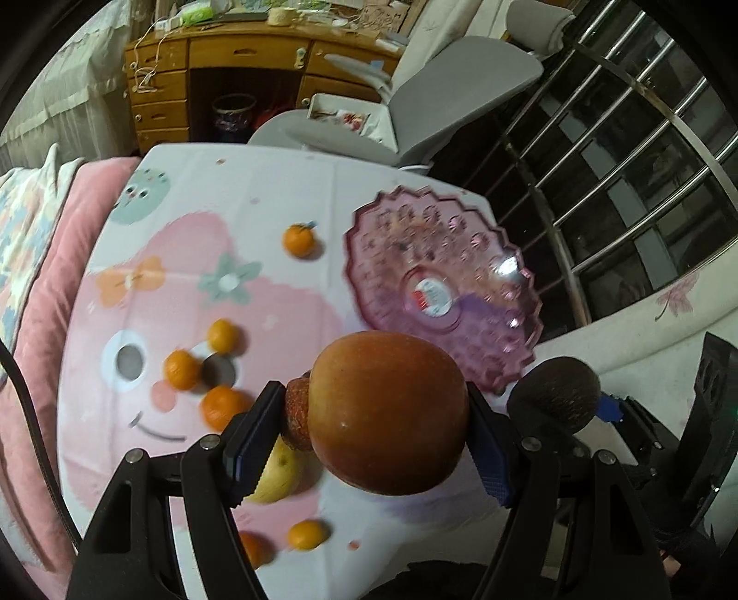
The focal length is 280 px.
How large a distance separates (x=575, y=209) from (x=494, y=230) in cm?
24.3

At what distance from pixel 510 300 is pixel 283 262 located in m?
0.313

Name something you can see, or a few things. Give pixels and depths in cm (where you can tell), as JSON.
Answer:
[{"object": "pink quilt", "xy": [41, 295]}, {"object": "yellow pear", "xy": [277, 475], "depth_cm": 19.2}, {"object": "small reddish-brown fruit", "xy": [298, 415], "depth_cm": 10.5}, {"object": "red-orange apple", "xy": [388, 410], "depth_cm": 8.2}, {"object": "cartoon-print cloth", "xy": [194, 286], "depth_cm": 28.4}]

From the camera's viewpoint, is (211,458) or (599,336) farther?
(599,336)

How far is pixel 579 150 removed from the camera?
1.316 ft

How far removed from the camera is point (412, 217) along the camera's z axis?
0.371 m

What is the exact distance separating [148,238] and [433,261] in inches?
15.86

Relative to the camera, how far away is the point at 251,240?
12.90 inches

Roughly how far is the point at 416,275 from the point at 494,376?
173 mm

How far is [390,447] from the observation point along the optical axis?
79mm

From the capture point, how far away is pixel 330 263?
0.350 metres

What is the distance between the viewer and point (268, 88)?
108.5 centimetres

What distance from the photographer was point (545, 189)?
20.23 inches

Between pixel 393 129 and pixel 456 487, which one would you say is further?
pixel 393 129

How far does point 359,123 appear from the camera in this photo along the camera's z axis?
75.3 centimetres

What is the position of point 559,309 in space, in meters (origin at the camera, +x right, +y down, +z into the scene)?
(0.377, -0.007, 0.467)

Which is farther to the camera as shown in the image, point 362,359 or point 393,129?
point 393,129

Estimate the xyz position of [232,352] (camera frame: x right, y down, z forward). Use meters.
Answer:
(-0.142, 0.041, 0.273)
